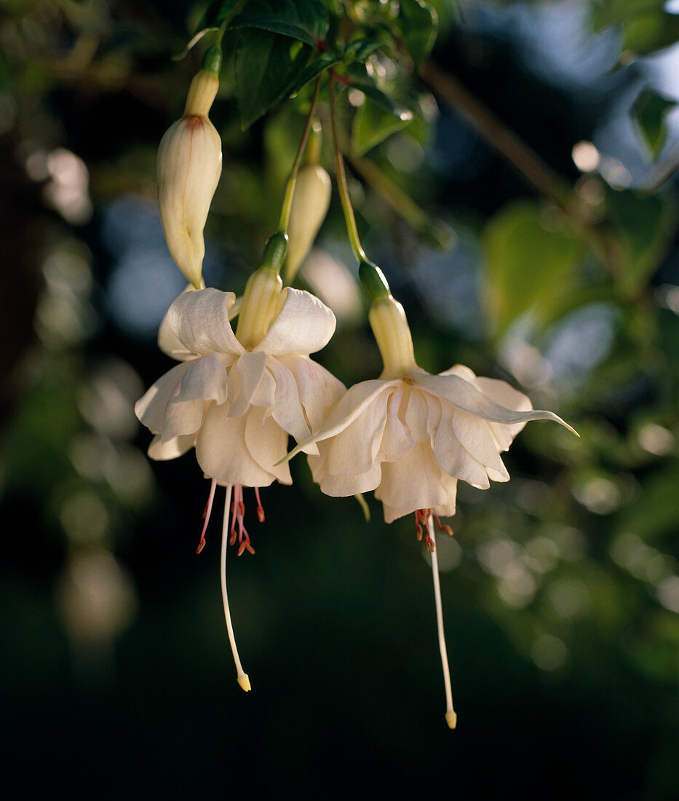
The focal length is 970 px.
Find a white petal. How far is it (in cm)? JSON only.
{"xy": [479, 401], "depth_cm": 20.5}
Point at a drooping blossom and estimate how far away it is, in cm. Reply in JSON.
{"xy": [418, 438], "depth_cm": 20.8}
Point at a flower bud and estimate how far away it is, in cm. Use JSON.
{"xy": [190, 175], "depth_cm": 20.2}
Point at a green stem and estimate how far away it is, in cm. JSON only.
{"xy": [343, 181], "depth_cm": 22.2}
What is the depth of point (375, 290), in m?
0.221
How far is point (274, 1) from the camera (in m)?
0.214
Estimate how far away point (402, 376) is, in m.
0.218
